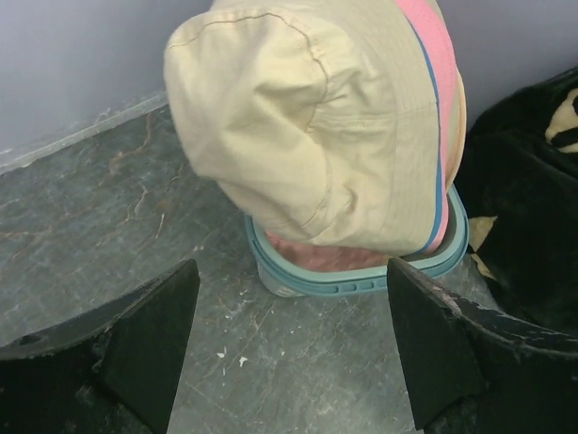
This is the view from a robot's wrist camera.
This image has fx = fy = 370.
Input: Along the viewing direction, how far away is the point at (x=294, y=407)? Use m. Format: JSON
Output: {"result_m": 0.401}
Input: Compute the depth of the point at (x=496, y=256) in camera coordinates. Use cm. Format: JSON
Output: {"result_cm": 46.3}
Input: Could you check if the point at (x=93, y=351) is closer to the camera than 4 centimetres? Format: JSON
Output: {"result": false}
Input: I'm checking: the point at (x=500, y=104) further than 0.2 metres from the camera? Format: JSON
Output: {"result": true}
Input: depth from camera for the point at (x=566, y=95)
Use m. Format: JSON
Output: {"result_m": 0.419}
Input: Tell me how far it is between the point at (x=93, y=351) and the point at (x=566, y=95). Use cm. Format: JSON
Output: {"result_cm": 53.0}
